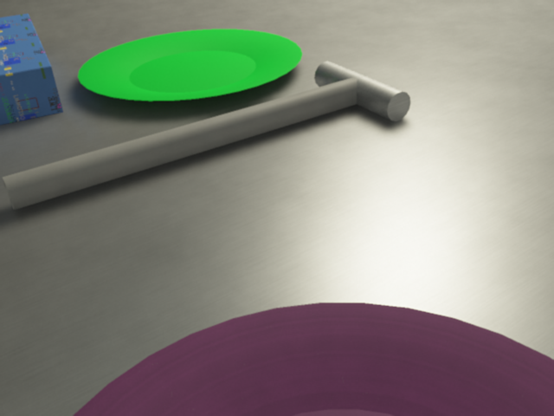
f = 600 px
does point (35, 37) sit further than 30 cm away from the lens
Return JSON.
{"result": true}
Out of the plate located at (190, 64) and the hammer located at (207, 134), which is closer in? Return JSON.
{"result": "hammer"}
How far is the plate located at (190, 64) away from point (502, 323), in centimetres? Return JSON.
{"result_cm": 49.1}
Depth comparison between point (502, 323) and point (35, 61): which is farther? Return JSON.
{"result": "point (35, 61)"}
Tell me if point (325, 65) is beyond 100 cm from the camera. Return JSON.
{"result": false}
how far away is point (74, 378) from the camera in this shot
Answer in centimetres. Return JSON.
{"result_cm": 29.1}
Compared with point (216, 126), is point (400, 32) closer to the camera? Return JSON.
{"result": false}
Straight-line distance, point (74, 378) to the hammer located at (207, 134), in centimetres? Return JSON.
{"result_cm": 24.1}
